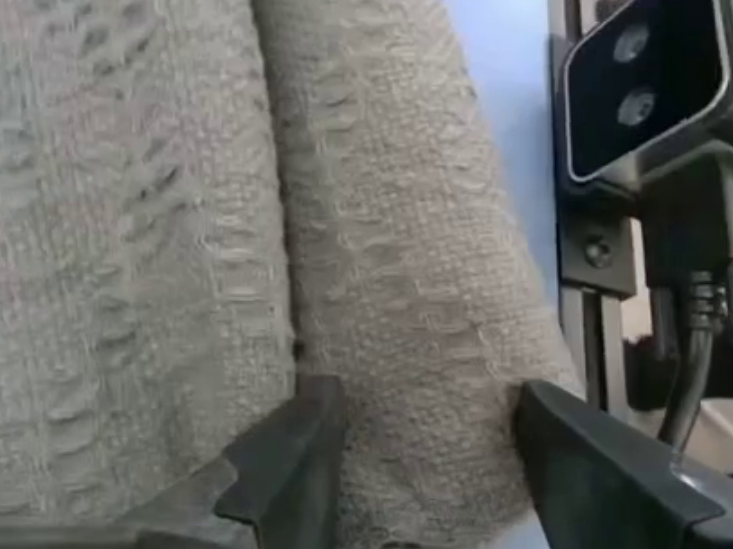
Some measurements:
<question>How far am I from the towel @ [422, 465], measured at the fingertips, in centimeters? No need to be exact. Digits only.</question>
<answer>1</answer>
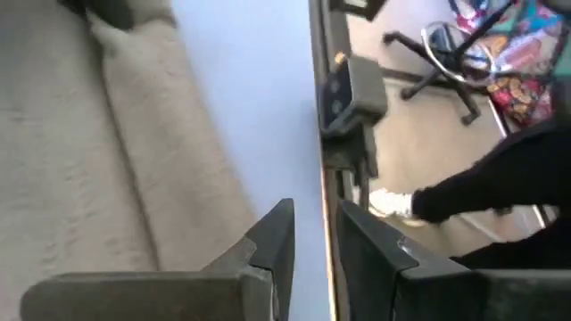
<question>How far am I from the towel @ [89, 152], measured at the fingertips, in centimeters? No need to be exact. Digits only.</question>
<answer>14</answer>
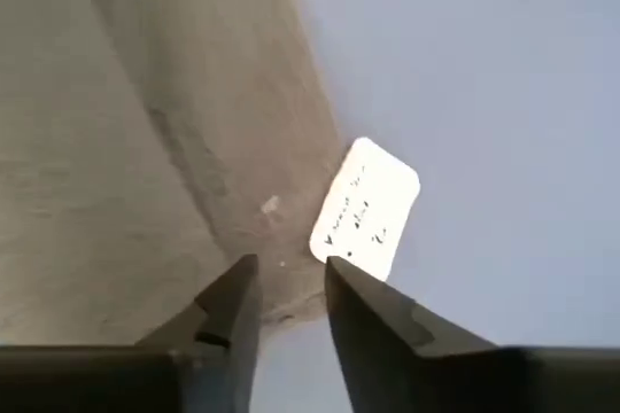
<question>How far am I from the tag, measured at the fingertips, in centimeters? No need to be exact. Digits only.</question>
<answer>6</answer>
